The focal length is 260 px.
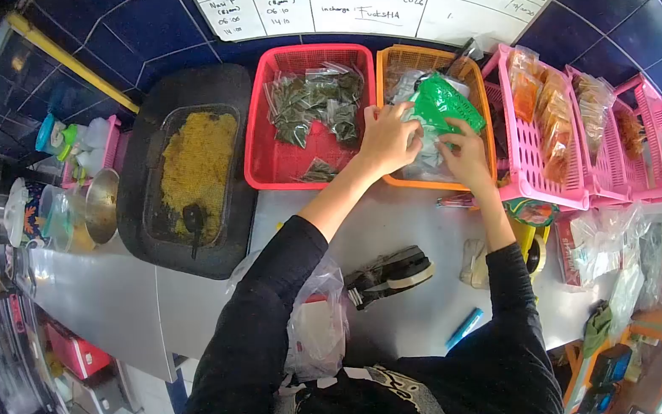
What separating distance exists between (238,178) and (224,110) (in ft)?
0.486

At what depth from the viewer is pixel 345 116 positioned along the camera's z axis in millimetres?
496

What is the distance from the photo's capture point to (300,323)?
36.3 cm

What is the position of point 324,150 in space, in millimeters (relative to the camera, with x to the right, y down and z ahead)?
(-15, -117, 531)

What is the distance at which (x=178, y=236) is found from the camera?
0.471m

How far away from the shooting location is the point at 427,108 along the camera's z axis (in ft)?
1.364

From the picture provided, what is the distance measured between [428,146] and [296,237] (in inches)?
11.11

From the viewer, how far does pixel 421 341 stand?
0.468 m

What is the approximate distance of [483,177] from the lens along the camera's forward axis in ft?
1.124

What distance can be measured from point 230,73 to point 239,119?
0.105 meters

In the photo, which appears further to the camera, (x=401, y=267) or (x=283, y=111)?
(x=283, y=111)

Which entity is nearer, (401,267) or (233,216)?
(401,267)

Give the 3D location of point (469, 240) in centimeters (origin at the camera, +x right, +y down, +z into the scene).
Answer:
(28.6, 6.6, 48.1)

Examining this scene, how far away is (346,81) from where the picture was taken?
515 mm

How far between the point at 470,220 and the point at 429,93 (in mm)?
273

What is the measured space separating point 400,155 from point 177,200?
0.439 metres

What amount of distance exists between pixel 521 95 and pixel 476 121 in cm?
10.9

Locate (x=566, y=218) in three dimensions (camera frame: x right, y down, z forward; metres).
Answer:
(0.597, 0.021, 0.460)

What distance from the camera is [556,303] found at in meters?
0.502

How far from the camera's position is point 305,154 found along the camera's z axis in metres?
0.519
